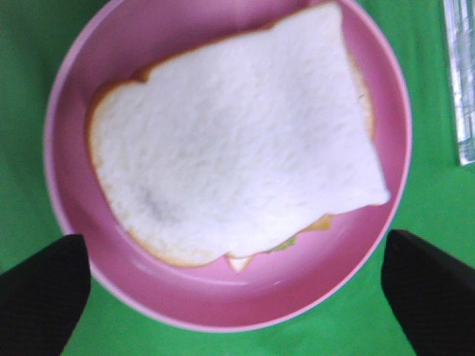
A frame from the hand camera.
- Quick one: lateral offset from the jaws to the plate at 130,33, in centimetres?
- left 5.0 centimetres
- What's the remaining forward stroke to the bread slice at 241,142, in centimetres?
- 8.5 centimetres
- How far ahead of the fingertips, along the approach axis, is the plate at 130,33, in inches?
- 3.5 inches
